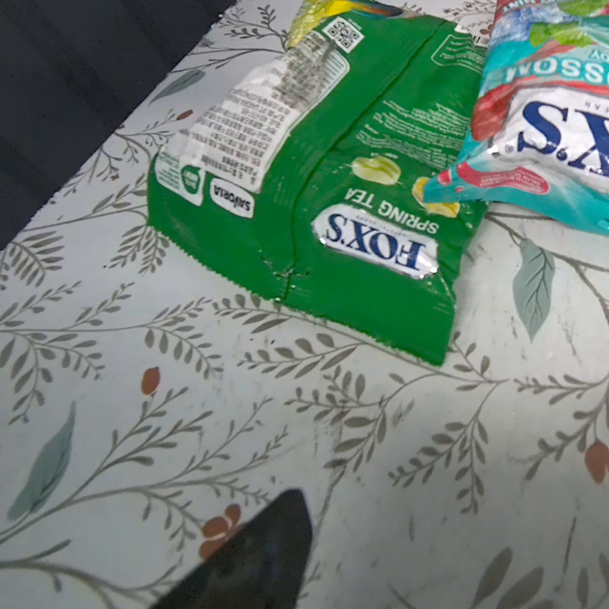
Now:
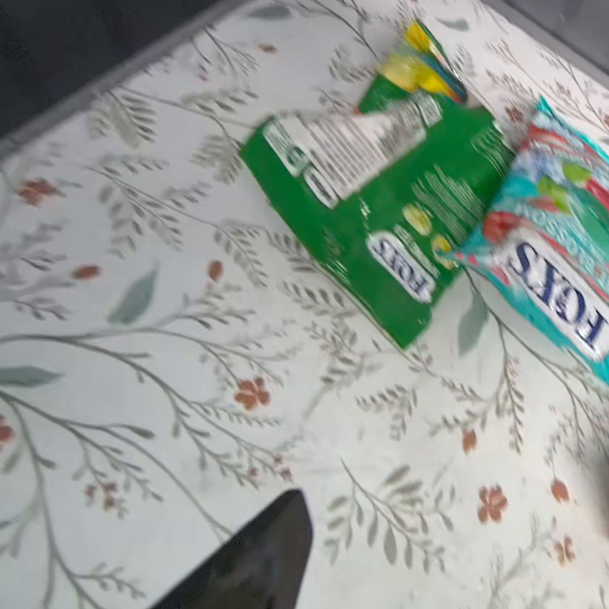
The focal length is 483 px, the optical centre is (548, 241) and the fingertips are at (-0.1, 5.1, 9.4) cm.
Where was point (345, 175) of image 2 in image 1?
[249, 159]
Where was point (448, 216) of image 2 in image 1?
[427, 151]
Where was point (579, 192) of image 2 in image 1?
[597, 20]
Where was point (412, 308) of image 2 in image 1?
[418, 294]
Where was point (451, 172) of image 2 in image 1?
[414, 101]
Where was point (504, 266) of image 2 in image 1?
[520, 153]
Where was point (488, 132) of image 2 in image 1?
[449, 40]
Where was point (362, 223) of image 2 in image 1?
[295, 210]
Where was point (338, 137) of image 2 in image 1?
[225, 119]
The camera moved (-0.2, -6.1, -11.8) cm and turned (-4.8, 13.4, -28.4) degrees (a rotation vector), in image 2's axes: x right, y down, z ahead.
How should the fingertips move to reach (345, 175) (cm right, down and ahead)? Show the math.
Same point in image 1: (249, 159)
Lens distortion: small
With the camera's turn undone = (249, 159) rotated by (4.8, -13.4, 28.4) degrees = (164, -97)
Disparity in y = -97 − 175 = -272 px
Pixels from centre = -97 − 241 = -338 px
Depth = (focal length × move down − pixels from centre × move ahead) / disparity = (483 × (-6.1) − (-338) × (-11.8)) / (-272) = (-2946.3 − 3988.4) / (-272) = -6934.7 / (-272) = 25.5 cm
Right of the camera ≈ -10.7 cm
Down from the camera ≈ -3.3 cm
Offset = (right, down, depth) − fingertips = (-10.7, -3.3, 25.5) − (-0.1, 5.1, 9.4) = (-10.6, -8.4, 16.1) cm
Is that point where the fingertips would close? no
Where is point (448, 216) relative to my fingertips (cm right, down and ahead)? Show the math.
Same point in image 1: (427, 151)
Lens distortion: small
With the camera's turn undone = (427, 151) rotated by (4.8, -13.4, 28.4) degrees = (374, 20)
Disparity in y = 20 − 216 = -196 px
Pixels from centre = 20 − 241 = -221 px
Depth = (focal length × move down − pixels from centre × move ahead) / disparity = (483 × (-6.1) − (-221) × (-11.8)) / (-196) = (-2946.3 − 2607.8) / (-196) = -5554.1 / (-196) = 28.3 cm
Right of the camera = (x − centre x) × depth / focal length = (448 − 548) × 28.3 / 483 = -5.9 cm
Down from the camera = (y − centre y) × depth / focal length = (216 − 241) × 28.3 / 483 = -1.5 cm
Offset = (right, down, depth) − fingertips = (-5.9, -1.5, 28.3) − (-0.1, 5.1, 9.4) = (-5.8, -6.6, 18.9) cm
Is that point where the fingertips would close? no
